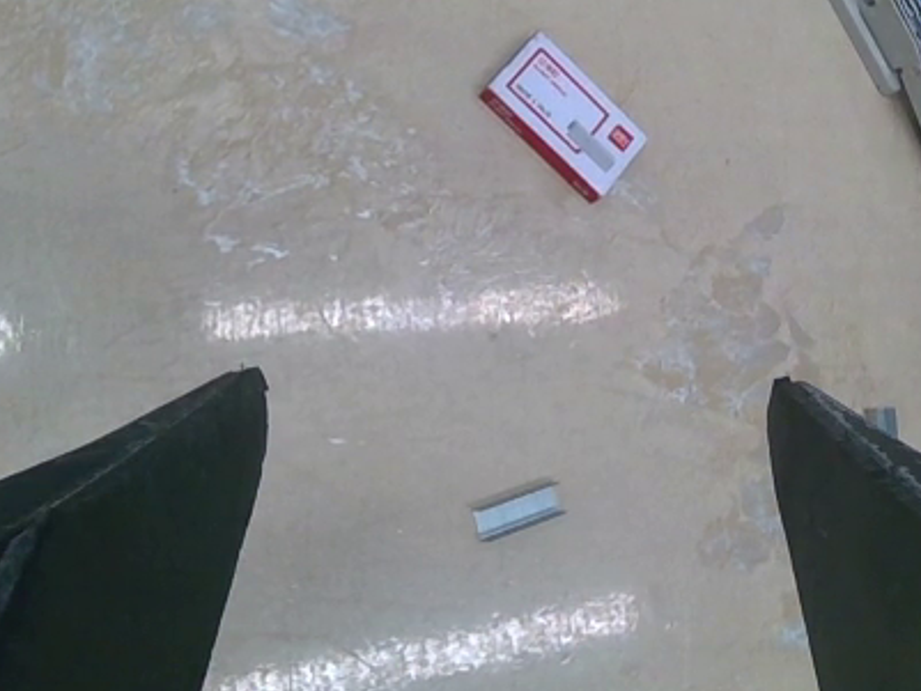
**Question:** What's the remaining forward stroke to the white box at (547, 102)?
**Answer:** Approximately 222 mm.

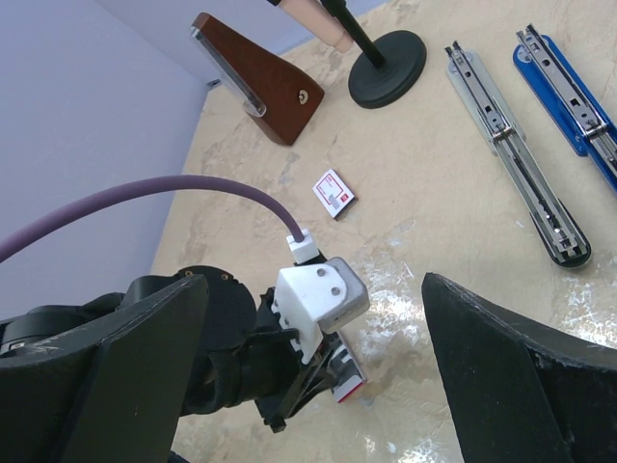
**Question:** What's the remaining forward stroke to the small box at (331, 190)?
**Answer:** Approximately 283 mm.

